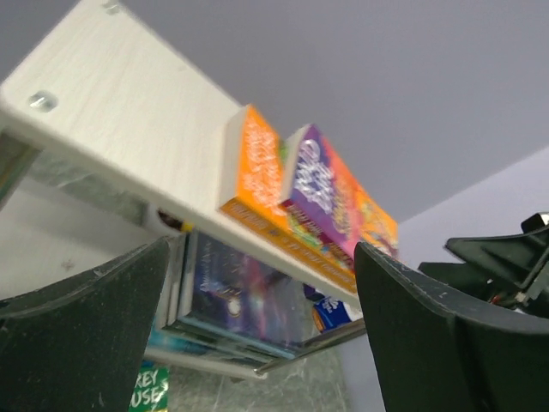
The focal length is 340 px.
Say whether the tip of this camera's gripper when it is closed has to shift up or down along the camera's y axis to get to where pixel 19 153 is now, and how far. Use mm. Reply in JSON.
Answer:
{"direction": "up", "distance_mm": 53}

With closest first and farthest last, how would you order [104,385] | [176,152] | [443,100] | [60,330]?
[60,330] → [104,385] → [176,152] → [443,100]

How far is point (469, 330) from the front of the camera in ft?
0.205

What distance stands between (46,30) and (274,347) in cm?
58.5

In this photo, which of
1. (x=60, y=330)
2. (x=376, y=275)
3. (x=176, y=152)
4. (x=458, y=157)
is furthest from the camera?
(x=458, y=157)

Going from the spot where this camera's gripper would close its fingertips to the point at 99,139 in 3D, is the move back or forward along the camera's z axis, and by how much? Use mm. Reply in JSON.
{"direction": "forward", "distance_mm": 67}

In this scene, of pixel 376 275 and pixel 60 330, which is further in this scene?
pixel 376 275

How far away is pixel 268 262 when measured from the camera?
0.309 metres

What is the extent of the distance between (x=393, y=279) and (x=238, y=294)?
0.405 metres

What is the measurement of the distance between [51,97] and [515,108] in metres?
0.844

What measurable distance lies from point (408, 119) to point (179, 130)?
570mm

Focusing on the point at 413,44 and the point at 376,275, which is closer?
the point at 376,275

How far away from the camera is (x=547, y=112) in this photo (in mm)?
730

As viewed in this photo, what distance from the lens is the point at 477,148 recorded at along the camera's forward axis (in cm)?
79.5

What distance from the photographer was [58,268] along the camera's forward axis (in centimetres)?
43.1

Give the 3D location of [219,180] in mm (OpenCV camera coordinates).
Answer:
(-47, -24, 293)

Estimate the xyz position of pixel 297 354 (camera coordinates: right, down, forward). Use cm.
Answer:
(3.8, 23.5, 53.6)

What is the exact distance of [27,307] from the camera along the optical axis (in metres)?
0.073

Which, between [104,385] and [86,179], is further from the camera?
[86,179]

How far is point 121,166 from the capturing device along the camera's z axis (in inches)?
8.60

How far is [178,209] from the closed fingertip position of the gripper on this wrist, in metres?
0.118

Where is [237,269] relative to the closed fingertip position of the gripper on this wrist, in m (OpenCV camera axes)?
(-0.049, 0.076, 0.363)

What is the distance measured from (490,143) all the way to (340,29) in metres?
0.491

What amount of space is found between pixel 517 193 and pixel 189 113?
0.852 metres

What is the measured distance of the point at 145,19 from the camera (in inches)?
19.80

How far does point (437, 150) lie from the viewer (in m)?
0.786

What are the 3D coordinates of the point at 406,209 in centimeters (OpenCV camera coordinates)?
(37.9, 0.5, 95.6)
